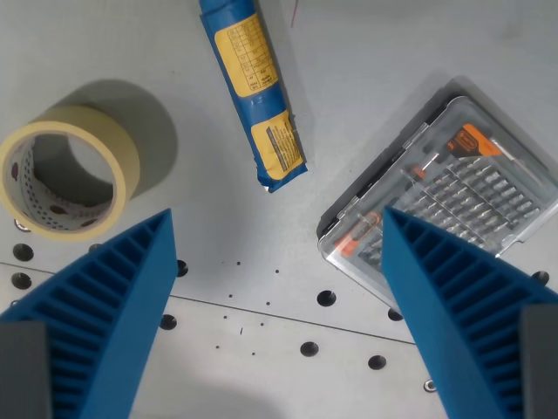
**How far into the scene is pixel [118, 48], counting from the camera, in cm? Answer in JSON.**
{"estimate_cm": 40.0}

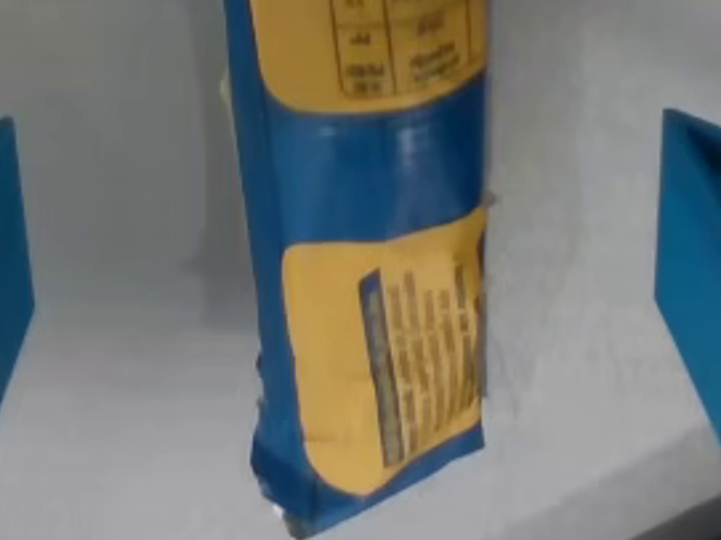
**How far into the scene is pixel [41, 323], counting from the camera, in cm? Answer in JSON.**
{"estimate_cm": 28.3}

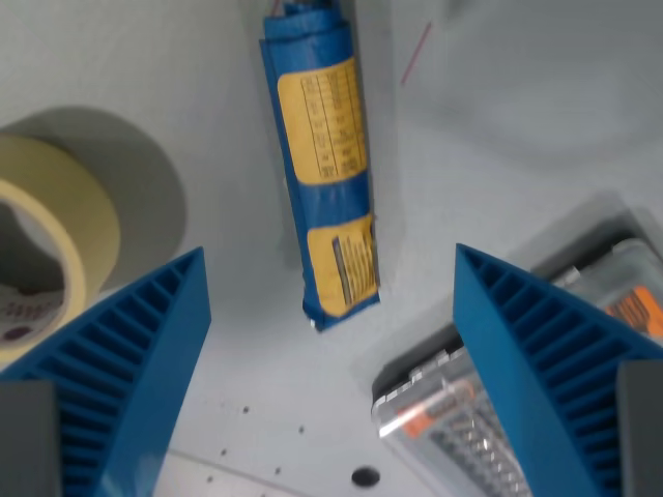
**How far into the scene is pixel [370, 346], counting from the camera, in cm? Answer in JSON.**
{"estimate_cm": 35.4}

